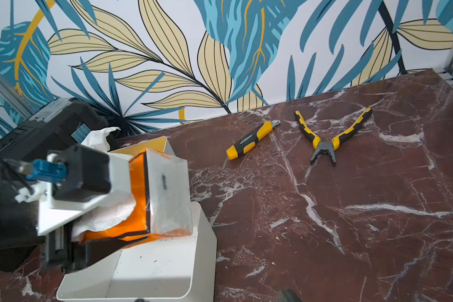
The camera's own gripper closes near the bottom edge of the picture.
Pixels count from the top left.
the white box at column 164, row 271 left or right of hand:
Left
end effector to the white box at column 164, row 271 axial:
21.7 centimeters
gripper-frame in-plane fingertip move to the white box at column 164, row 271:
Left: 8.8 centimeters, then down: 23.1 centimeters
